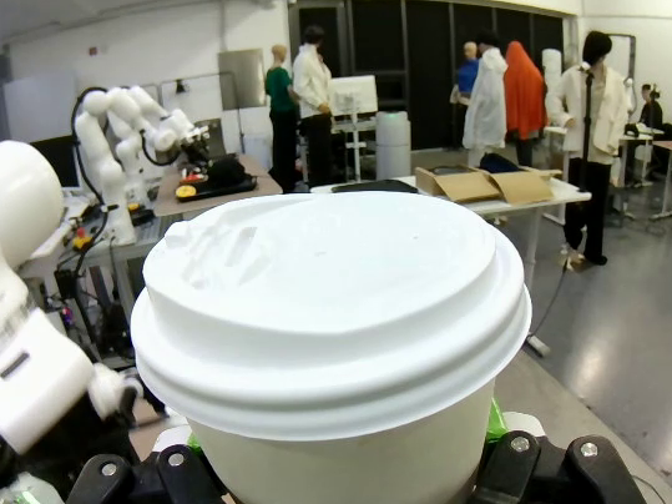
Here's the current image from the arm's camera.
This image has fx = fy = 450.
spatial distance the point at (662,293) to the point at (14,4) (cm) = 610
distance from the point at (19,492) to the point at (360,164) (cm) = 520
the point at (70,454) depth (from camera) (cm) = 23
